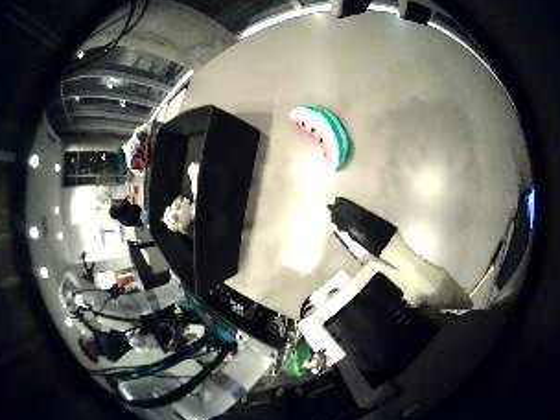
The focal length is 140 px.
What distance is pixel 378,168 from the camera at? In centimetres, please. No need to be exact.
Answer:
20 cm
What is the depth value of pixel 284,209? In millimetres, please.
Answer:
287 mm
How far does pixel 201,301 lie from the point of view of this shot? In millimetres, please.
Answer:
420 mm
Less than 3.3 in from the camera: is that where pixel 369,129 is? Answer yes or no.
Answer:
no
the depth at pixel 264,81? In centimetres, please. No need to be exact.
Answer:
28 cm
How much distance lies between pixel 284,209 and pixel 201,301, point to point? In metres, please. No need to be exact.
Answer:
0.48 m
